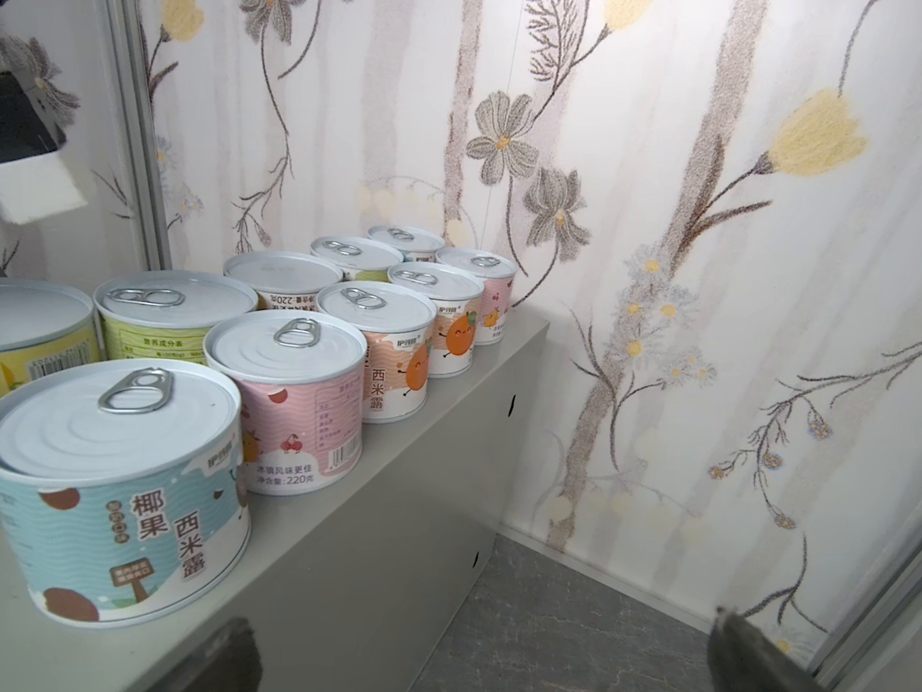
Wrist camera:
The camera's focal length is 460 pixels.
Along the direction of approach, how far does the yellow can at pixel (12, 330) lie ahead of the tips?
About 4.8 in.
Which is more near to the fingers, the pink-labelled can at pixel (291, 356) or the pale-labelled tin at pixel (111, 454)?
The answer is the pale-labelled tin.
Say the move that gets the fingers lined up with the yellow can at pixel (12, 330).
7.7 in to the left and 0.8 in up to line up with the yellow can at pixel (12, 330).
